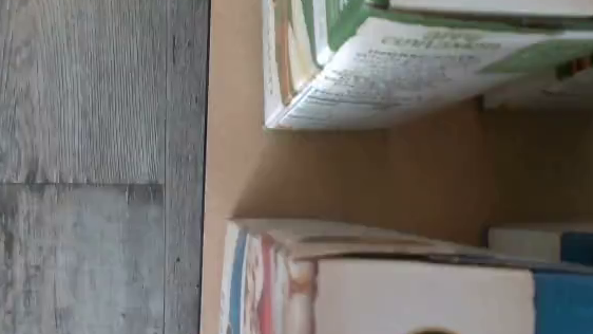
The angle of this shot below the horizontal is 83°.
